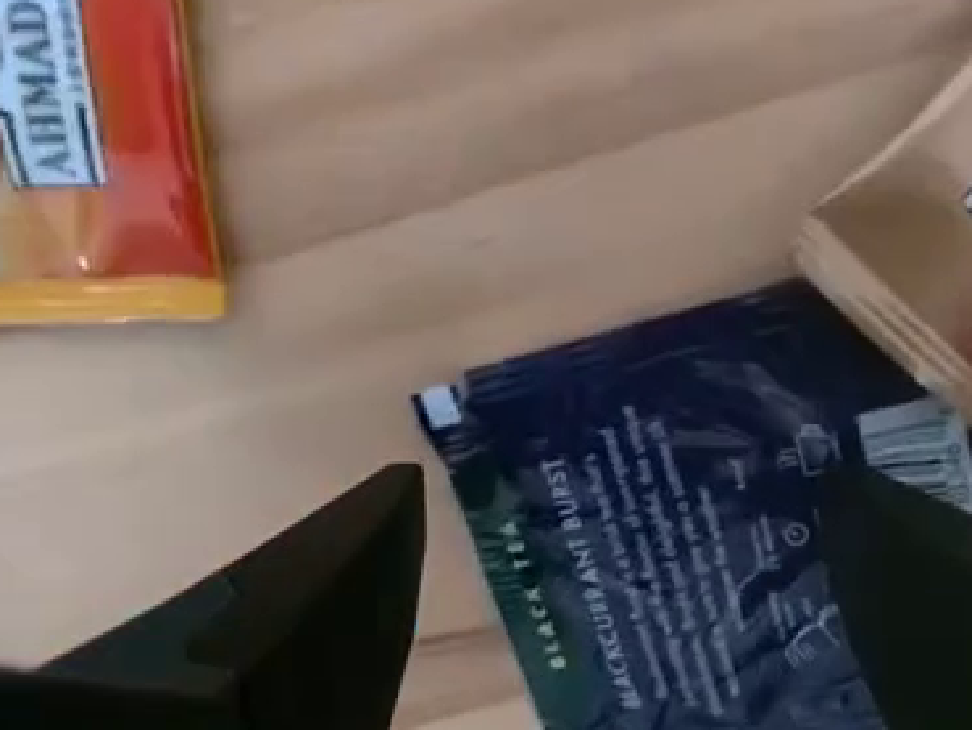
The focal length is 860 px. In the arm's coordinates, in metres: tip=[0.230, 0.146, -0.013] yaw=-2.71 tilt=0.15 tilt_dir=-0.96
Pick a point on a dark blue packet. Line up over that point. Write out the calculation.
Dark blue packet: pixel (715, 562)
Where the gripper would land: (631, 506)
Gap right in the picture ≈ 0.011 m
Gap up in the picture ≈ -0.007 m
Picture right, in the arm's axes = (cos(yaw), sin(yaw)) = (cos(-2.71), sin(-2.71)) = (-0.908, -0.418)
Picture up, in the arm's axes = (-sin(yaw), cos(yaw)) = (0.418, -0.908)
Move = gap right * picture right + gap up * picture up = 0.011 * (-0.908, -0.418) + (-0.007) * (0.418, -0.908) = (-0.013, 0.002) m
New position = tip + move = (0.230, 0.146) + (-0.013, 0.002) = (0.217, 0.148) m
Distance to move = sqrt((-0.013)^2 + 0.002^2) = 0.013 m
Lined up before the move (within 0.02 m)? 0.013 < 0.02, so yes
